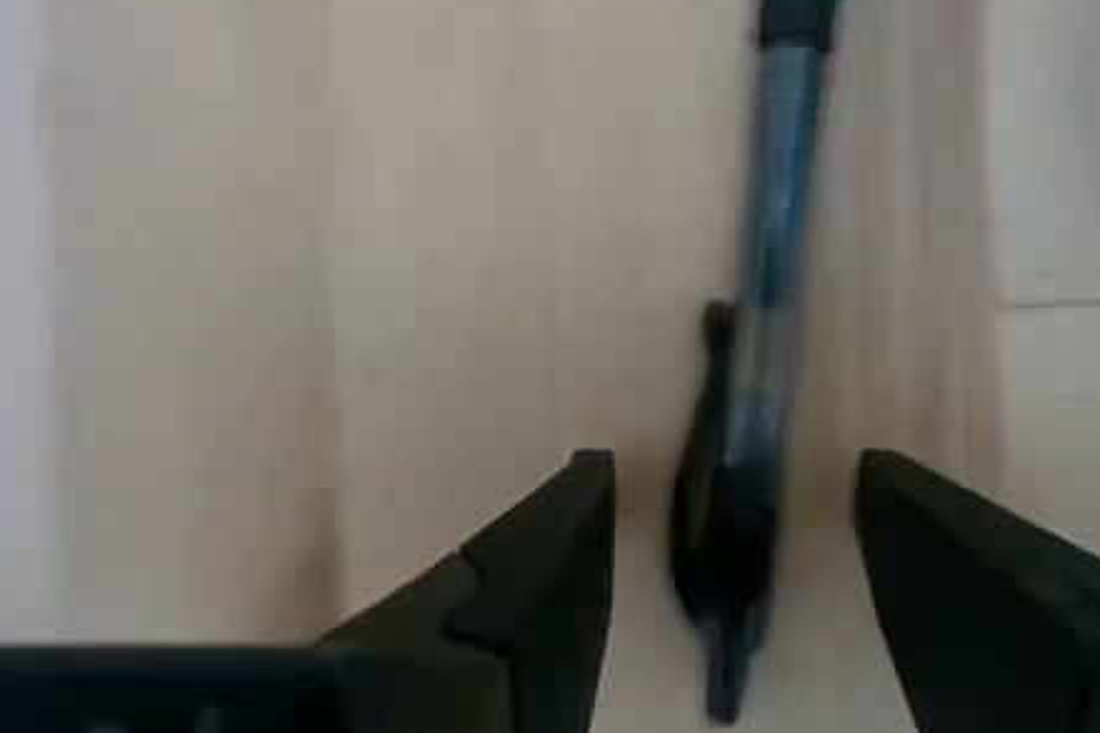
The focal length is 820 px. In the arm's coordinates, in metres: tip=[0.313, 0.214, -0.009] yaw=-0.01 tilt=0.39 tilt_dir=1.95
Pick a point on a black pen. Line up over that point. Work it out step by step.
Black pen: at (748, 316)
Going straight down, the gripper lands at: (738, 480)
Error right in the image ≈ 0.002 m
Error up in the image ≈ 0.021 m
Image right, in the arm's axes = (cos(yaw), sin(yaw)) = (cos(-0.01), sin(-0.01)) = (1.000, -0.010)
Image up, in the arm's axes = (-sin(yaw), cos(yaw)) = (0.010, 1.000)
Move = error right × image right + error up × image up = 0.002 × (1.000, -0.010) + 0.021 × (0.010, 1.000) = (0.002, 0.021) m
Goal = tip + move = (0.313, 0.214) + (0.002, 0.021) = (0.315, 0.235) m
Length of the move = √(0.002² + 0.021²) = 0.021 m
Lined up already (within 0.02 m)? 0.021 ≥ 0.02, so no
